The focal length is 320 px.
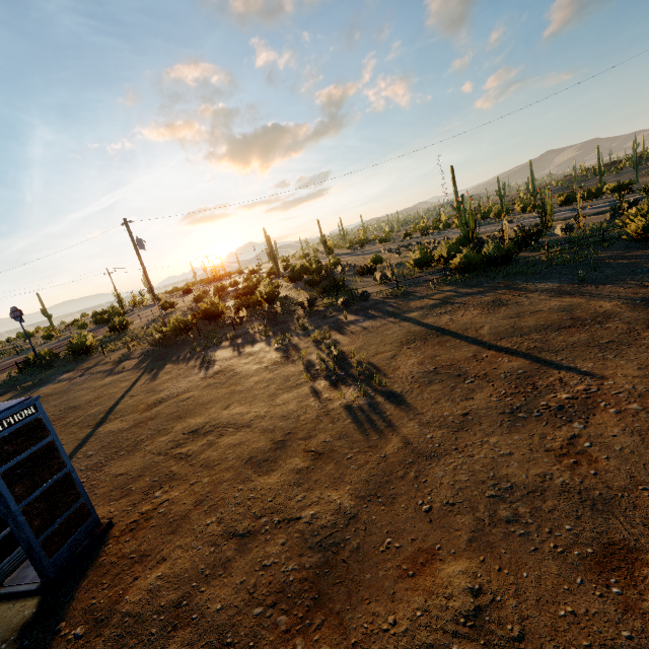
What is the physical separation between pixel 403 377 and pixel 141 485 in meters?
6.47

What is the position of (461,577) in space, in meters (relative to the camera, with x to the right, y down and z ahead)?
(1.49, 2.75, 3.53)

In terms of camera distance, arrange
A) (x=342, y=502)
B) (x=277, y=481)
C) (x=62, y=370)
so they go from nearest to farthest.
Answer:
(x=342, y=502)
(x=277, y=481)
(x=62, y=370)

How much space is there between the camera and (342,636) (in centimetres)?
332

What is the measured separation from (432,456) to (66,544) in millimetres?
5994

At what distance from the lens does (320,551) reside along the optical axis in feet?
14.2

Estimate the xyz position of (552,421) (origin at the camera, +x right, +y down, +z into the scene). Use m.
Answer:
(3.88, 1.65, 5.53)

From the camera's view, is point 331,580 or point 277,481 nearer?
point 331,580

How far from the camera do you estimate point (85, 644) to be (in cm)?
390

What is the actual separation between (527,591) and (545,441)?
8.15ft

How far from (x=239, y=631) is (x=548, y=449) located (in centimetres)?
478

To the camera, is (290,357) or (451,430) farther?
(290,357)

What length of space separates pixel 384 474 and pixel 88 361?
24.5 meters

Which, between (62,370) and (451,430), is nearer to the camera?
(451,430)

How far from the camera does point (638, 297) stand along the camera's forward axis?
972 cm

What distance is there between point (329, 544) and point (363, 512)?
66cm

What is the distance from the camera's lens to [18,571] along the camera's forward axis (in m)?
5.13

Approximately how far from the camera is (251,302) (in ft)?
85.5

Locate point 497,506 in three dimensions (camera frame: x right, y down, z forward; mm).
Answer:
(2258, 2377, 4238)

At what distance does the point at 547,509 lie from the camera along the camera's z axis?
4008 millimetres

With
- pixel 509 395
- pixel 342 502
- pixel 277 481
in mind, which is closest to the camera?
pixel 342 502

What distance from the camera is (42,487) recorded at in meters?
4.93

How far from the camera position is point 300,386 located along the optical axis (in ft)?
31.9
